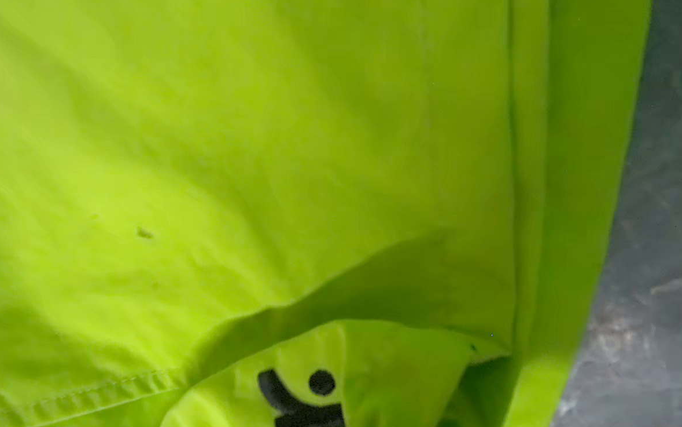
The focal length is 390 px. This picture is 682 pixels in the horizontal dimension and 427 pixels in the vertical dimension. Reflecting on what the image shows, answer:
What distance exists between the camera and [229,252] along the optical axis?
0.400 ft

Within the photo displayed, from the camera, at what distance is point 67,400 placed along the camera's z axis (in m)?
0.153

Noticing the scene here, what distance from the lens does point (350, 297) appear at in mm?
117

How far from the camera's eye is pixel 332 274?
117 millimetres

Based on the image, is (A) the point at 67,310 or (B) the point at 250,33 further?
(A) the point at 67,310

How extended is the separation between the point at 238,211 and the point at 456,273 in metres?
0.066

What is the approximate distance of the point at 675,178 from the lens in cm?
9.1

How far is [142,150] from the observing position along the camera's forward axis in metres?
0.118

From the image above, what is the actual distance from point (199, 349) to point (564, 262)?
4.63 inches

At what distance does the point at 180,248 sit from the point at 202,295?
0.016 metres

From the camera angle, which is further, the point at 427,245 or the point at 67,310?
the point at 67,310

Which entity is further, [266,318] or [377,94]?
[266,318]

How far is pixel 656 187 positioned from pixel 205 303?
0.433ft

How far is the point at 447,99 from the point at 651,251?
64 millimetres

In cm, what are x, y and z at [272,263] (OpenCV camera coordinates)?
(-2.1, 1.5, 12.0)

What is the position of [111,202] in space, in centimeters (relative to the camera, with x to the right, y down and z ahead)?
(-7.1, -0.3, 12.5)

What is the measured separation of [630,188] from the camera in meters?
0.094

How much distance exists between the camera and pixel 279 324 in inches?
4.90

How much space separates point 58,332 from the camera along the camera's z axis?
0.147 metres

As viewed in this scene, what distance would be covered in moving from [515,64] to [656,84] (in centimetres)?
3.2

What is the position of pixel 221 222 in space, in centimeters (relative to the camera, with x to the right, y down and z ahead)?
(-3.6, 0.3, 11.9)
